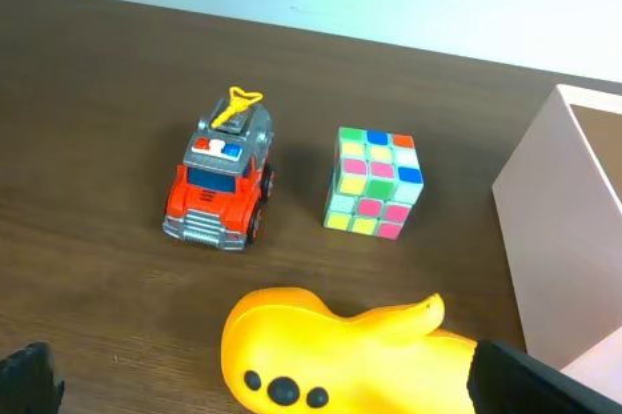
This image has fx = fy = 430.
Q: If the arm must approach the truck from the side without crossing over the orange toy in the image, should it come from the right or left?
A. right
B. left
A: B. left
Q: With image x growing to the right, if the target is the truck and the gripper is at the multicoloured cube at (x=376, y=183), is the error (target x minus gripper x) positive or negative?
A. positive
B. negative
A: B. negative
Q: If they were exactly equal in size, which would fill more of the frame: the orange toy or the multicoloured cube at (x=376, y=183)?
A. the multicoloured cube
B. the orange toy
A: B. the orange toy
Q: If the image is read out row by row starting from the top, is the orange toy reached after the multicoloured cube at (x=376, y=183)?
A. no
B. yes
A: B. yes
